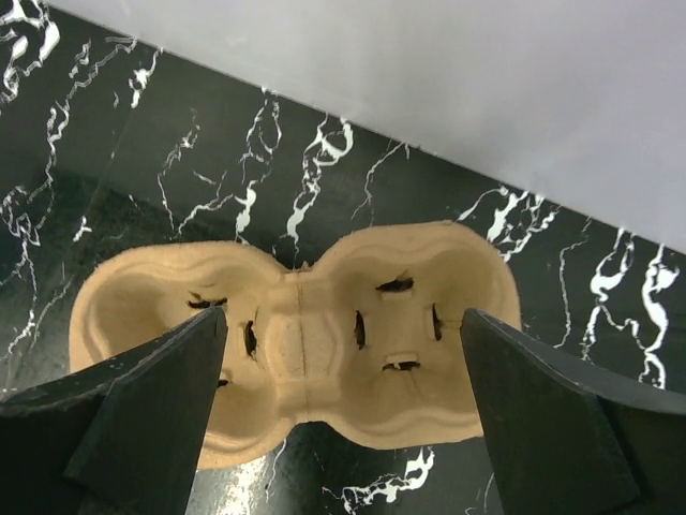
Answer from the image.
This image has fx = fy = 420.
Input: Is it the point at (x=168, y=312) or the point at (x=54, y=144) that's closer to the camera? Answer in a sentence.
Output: It looks like the point at (x=168, y=312) is nearer.
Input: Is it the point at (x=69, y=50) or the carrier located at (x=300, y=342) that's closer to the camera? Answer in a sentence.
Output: It looks like the carrier located at (x=300, y=342) is nearer.
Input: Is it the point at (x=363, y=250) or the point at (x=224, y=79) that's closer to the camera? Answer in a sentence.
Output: It looks like the point at (x=363, y=250) is nearer.
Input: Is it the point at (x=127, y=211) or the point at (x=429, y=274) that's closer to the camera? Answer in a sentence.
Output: It looks like the point at (x=429, y=274) is nearer.
